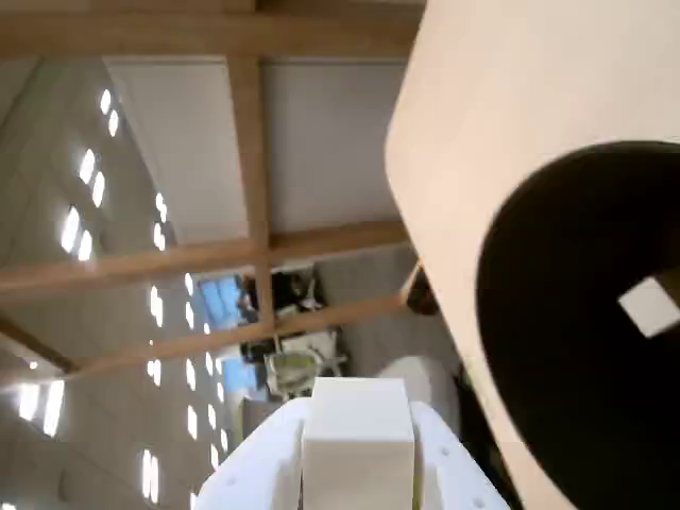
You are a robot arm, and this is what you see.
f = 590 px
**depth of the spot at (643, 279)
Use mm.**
270 mm

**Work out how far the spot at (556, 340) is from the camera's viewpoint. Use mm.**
273 mm

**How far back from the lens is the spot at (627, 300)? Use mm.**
278 mm

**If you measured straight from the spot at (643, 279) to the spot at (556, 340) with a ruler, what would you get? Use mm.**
56 mm

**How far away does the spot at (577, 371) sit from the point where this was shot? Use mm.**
268 mm

